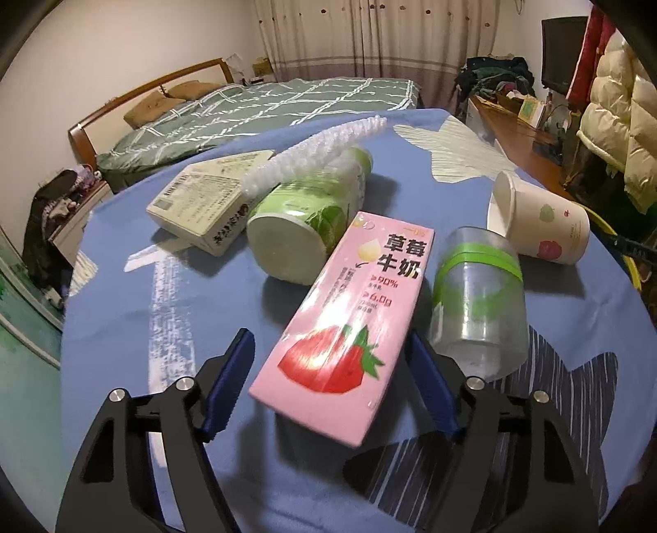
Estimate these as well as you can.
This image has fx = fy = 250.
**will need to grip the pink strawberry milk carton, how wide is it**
~44 mm.

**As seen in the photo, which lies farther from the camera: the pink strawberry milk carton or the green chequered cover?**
The green chequered cover.

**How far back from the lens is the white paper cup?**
~130 mm.

